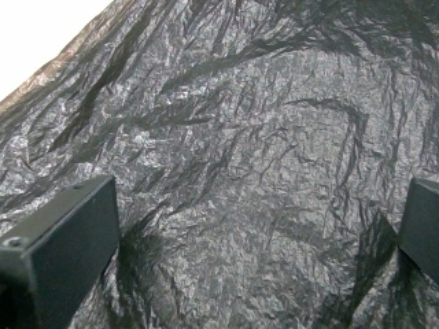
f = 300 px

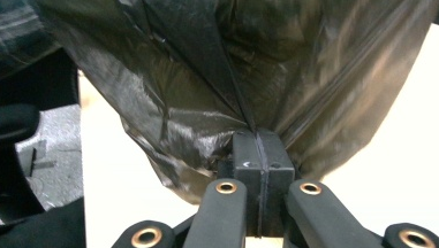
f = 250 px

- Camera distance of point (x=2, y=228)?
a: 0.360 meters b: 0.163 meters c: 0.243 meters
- a
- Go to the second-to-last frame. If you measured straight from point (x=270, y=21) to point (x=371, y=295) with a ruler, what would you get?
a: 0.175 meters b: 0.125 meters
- b
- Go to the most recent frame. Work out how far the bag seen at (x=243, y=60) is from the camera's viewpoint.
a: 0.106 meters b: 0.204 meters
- a
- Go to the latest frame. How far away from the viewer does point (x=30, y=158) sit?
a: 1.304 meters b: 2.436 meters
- a
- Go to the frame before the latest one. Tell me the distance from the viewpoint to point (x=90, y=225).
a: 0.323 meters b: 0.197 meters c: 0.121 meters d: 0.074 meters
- d
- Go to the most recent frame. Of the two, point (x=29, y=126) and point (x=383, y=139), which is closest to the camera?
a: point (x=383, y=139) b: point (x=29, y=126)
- a
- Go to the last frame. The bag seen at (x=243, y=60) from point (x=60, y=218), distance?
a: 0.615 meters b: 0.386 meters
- b
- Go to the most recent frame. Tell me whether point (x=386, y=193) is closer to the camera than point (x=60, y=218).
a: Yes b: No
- a
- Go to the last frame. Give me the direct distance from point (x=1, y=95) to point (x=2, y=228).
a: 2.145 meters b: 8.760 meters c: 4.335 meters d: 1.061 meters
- d
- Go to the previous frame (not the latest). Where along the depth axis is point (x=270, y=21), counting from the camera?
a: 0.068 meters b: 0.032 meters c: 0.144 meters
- c
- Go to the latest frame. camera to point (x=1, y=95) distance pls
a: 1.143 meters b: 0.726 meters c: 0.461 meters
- a
